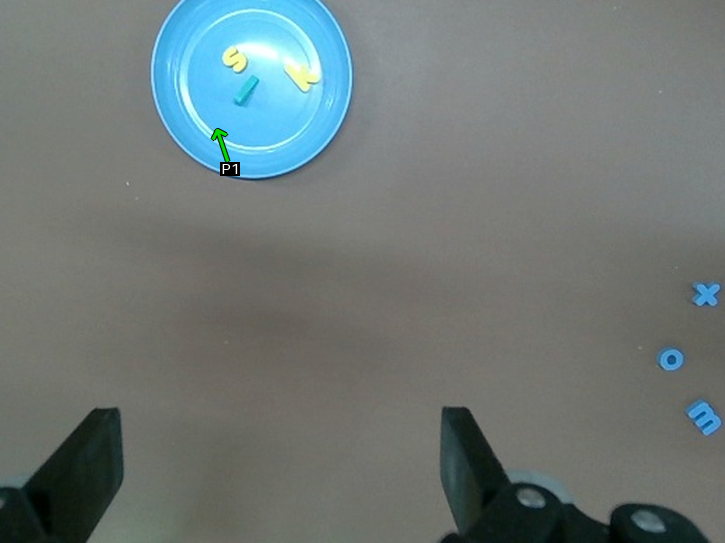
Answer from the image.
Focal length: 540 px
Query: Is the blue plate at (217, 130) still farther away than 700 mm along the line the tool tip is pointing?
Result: no
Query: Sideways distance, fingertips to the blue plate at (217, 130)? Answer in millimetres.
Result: left 93 mm
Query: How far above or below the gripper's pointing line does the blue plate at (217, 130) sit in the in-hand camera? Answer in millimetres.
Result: up 113 mm
